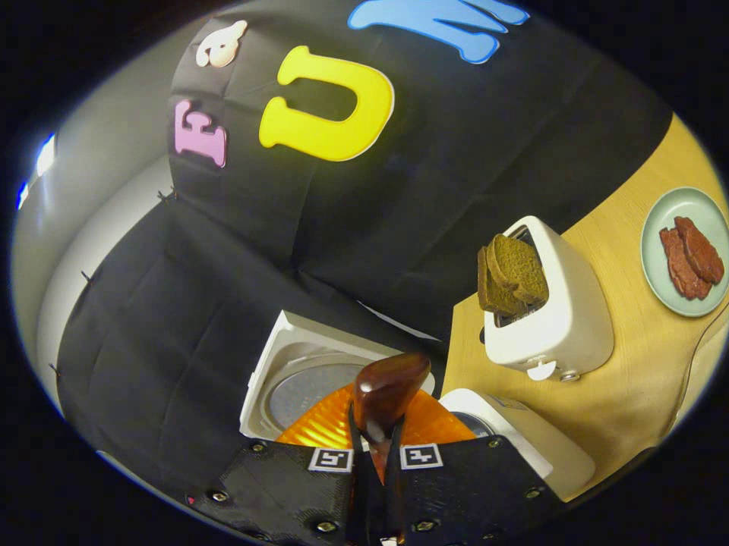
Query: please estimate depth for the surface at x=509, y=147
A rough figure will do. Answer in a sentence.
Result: The surface at x=509, y=147 appears at a camera distance of 0.31 m.
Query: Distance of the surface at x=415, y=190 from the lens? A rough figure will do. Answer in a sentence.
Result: Measured from the camera, the surface at x=415, y=190 is 0.46 m away.
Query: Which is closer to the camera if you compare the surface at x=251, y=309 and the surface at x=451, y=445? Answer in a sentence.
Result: Comparing the surface at x=251, y=309 and the surface at x=451, y=445, the smaller distance from the camera belongs to the surface at x=451, y=445.
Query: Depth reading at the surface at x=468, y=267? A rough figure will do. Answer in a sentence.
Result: Looking through the camera, the surface at x=468, y=267 is about 0.55 m away.
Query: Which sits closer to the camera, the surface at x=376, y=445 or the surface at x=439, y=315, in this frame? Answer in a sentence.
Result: Weighing the surface at x=376, y=445 against the surface at x=439, y=315 for camera distance, the nearer is the surface at x=376, y=445.
